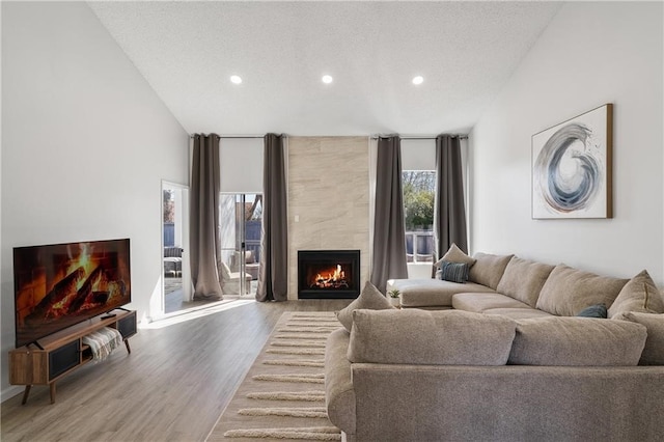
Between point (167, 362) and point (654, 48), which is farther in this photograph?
point (167, 362)

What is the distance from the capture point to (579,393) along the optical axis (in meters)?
1.59

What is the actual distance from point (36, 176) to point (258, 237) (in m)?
3.67

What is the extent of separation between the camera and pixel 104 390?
2945 millimetres

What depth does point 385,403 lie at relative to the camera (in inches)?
63.0

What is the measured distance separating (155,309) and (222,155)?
2790mm

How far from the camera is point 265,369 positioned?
3.25 m

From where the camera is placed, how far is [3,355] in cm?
279

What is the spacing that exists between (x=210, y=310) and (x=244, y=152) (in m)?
2.72

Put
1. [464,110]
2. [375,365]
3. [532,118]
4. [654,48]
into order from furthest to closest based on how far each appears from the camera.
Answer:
[464,110], [532,118], [654,48], [375,365]

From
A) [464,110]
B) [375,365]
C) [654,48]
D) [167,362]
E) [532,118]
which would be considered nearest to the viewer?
[375,365]

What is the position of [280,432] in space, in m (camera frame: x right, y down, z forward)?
(-0.31, 1.27, 2.26)

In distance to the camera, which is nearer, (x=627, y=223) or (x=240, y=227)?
(x=627, y=223)

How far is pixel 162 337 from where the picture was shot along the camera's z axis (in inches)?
170

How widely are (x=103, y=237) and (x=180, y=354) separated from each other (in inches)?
59.4

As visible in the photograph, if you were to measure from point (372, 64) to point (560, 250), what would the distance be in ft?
9.94

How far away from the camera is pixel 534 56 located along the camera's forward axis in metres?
4.28

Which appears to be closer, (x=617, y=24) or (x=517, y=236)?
(x=617, y=24)

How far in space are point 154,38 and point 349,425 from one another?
14.7ft

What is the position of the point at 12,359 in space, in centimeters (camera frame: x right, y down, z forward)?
(-227, 98, 266)

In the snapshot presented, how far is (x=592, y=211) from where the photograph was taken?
132 inches

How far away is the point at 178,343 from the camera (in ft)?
13.4

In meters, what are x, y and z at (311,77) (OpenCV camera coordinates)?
(-0.27, -1.90, 4.95)
